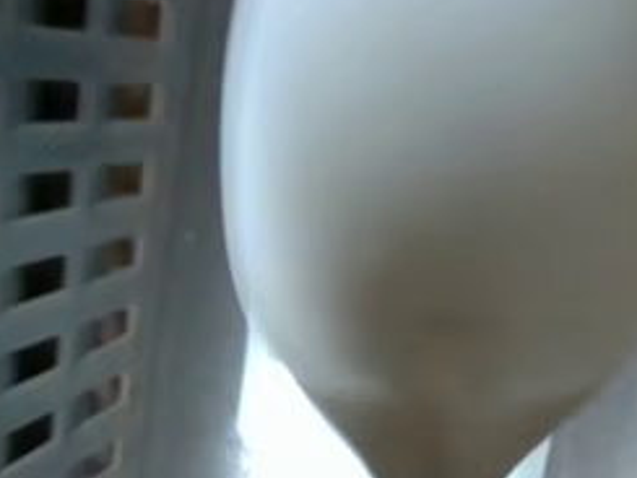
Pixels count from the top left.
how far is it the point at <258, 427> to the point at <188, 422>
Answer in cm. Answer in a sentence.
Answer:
Taking depth into account, the point at <258, 427> and the point at <188, 422> are 1.4 centimeters apart.
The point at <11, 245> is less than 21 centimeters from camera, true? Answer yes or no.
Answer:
yes
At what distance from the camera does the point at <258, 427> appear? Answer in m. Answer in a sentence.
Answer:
The point at <258, 427> sits 0.161 meters from the camera.
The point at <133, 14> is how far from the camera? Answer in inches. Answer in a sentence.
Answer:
The z-distance from the camera to the point at <133, 14> is 5.5 inches.
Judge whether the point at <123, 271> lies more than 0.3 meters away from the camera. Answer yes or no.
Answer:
no
